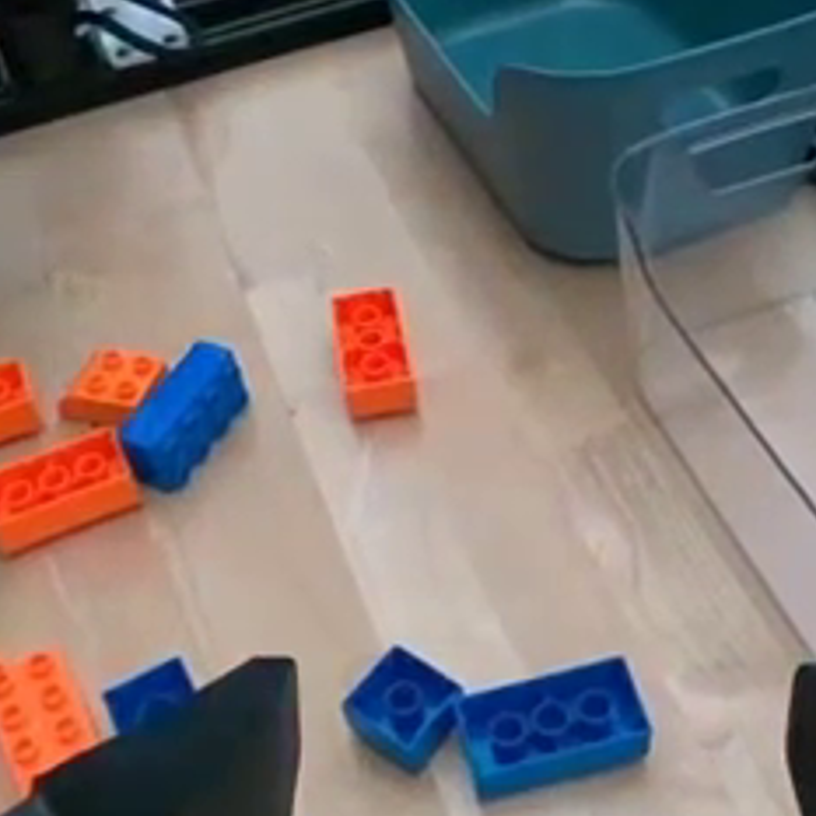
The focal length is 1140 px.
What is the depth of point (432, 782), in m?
0.413
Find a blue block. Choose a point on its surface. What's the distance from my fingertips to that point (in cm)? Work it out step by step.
Where the fingertips would meet: pixel (562, 699), depth ≈ 10.9 cm
Blue block: pixel (558, 726), depth ≈ 40.8 cm
Forward = object depth − fingertip depth = 40.8 − 10.9 = 29.9 cm
Right of the fingertips ≈ 2.8 cm
Down from the fingertips ≈ 6.1 cm
Straight-line distance = √(forward² + right² + down²) = √(29.9² + 2.8² + 6.1²) = 30.6 cm
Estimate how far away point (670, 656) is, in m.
0.436
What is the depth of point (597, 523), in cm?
47.8
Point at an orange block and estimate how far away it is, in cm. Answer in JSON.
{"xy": [61, 492], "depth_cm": 48.5}
